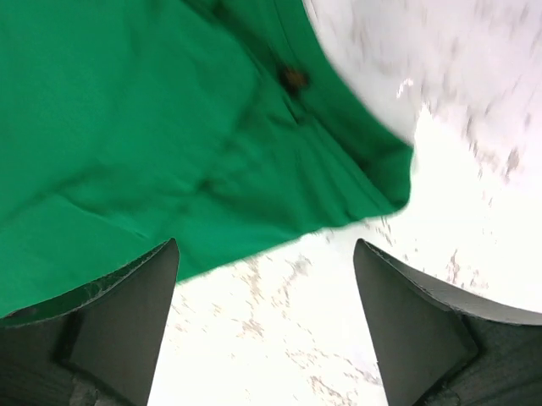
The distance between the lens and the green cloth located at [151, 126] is 23.1 cm.
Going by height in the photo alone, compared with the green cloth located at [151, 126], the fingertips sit lower.
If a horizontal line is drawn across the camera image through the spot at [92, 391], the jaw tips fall above it.
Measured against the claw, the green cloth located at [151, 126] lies left.
